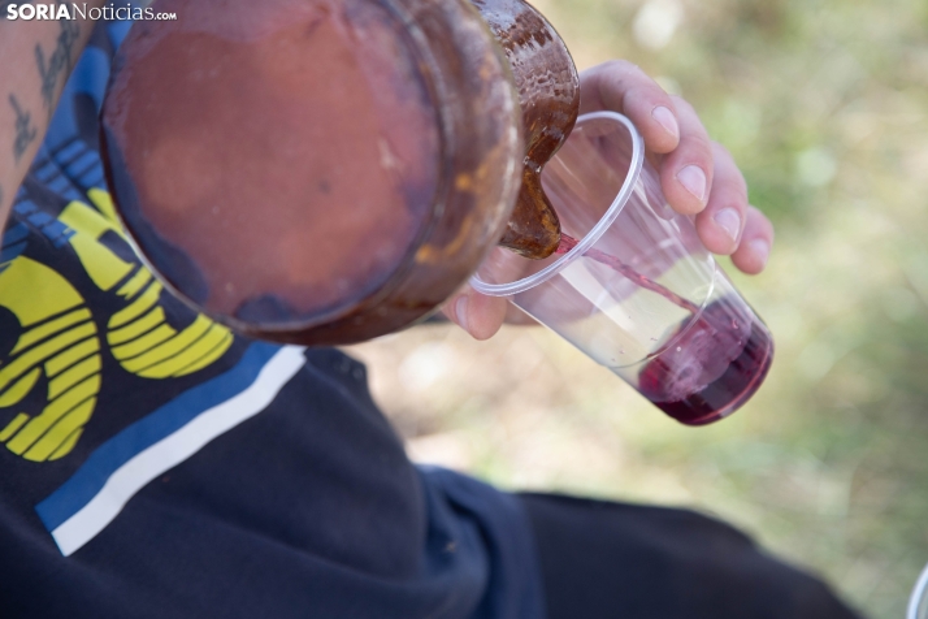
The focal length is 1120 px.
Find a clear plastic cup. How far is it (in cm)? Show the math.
Pixel: (634, 281)
Endpoints: (549, 164), (731, 411)
Size in pixels = sqrt((731 - 549)^2 + (411 - 164)^2) = 307 px
True size ≈ 11.0 cm
Depth = focal length * true size / size in pixels = 1120 * 11.0 / 307 = 40.1 cm
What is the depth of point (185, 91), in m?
0.277
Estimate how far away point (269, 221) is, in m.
0.273
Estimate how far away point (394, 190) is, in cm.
26.9
